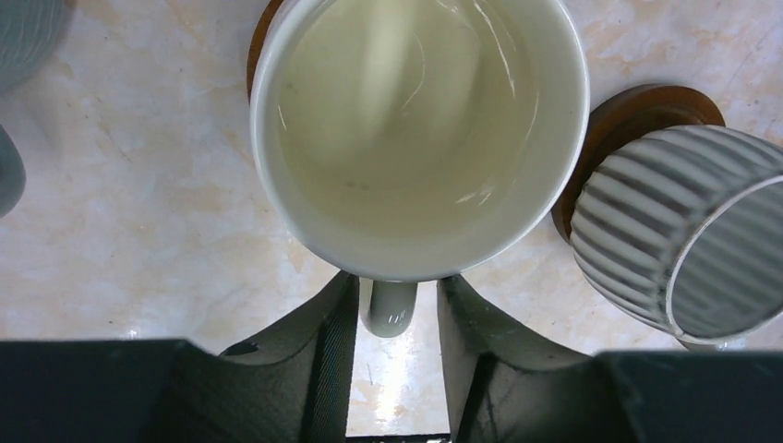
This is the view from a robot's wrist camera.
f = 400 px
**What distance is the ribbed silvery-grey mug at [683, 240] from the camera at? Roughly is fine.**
about 16 centimetres

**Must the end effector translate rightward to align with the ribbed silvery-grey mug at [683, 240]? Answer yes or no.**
yes

